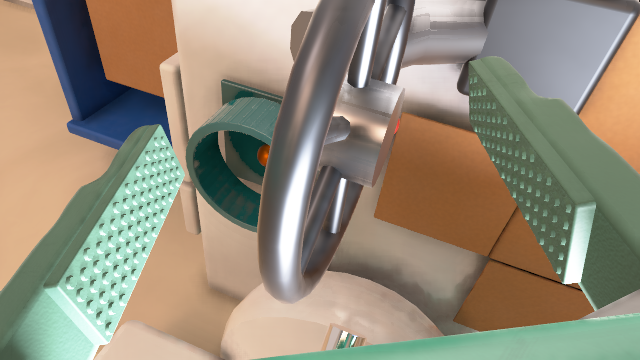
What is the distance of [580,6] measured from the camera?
29.8 cm

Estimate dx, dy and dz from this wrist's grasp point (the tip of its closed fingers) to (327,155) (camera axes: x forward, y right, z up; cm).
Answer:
(7.1, 0.6, -0.7)

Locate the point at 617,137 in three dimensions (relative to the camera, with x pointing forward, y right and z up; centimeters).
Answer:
(36.2, 25.1, 3.6)

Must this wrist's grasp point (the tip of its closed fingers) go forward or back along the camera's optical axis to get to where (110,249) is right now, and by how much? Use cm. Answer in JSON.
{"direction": "back", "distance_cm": 3.7}

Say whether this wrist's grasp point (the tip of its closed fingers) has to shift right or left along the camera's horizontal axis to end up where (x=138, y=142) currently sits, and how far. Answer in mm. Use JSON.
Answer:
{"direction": "left", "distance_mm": 55}

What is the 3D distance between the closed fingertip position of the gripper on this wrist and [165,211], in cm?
5.6

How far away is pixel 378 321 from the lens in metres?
0.49

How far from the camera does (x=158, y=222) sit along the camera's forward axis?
0.13 metres

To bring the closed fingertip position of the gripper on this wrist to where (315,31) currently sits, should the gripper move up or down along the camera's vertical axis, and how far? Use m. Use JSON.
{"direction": "up", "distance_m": 0.029}

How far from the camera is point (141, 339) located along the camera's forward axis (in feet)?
2.04

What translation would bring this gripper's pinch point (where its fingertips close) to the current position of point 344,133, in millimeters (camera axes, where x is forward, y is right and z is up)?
(48, 13, 1)

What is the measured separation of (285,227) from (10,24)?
6.066ft

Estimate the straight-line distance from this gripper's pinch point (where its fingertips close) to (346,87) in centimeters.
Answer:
7.3

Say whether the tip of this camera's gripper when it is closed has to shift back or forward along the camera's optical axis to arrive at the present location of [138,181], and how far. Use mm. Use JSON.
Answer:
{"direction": "back", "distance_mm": 21}

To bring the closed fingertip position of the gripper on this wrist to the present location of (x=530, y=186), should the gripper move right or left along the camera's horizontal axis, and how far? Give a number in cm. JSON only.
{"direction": "right", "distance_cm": 4.9}

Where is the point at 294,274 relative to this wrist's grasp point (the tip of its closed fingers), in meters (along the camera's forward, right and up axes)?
(0.030, -0.008, -0.058)

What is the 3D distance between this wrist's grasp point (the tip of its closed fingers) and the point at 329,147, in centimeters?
6.7

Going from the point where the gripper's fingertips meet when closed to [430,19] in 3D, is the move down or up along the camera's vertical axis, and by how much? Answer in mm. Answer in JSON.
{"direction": "up", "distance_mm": 99}

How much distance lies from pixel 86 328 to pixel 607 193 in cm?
11.0

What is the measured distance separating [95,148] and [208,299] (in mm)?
550
